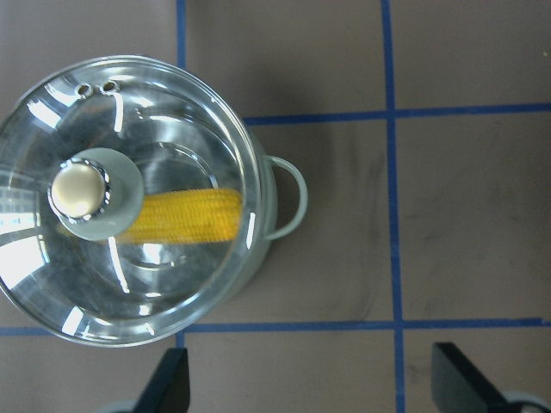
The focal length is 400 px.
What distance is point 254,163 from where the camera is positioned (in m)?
0.325

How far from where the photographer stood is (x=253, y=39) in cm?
46.4

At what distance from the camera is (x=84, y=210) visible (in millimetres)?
261

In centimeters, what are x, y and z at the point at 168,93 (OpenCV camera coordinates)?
(-10.0, -9.8, 35.2)

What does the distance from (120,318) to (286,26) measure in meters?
0.359

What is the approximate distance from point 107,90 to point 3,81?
233 mm

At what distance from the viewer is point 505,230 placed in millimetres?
430

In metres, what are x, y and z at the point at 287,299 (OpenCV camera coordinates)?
(0.008, 0.107, 0.441)

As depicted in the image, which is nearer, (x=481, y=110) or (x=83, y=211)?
(x=83, y=211)

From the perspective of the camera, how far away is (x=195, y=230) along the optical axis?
36.2 centimetres

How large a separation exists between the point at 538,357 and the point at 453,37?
36.1cm

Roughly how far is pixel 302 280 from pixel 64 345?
285 millimetres

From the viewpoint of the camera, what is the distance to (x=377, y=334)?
0.432 m

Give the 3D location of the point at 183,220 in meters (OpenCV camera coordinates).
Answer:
(-0.089, 0.015, 0.364)

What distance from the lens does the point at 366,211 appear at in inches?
17.39

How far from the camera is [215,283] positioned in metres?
0.323

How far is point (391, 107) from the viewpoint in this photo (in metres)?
0.447

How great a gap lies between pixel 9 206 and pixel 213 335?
239 mm

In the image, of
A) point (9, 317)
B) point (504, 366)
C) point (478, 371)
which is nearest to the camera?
point (478, 371)

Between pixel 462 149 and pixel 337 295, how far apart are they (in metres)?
0.213

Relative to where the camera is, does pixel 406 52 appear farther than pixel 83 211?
Yes

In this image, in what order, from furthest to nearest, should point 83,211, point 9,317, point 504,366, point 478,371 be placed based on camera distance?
point 9,317 → point 504,366 → point 83,211 → point 478,371

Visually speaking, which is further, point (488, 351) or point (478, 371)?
point (488, 351)
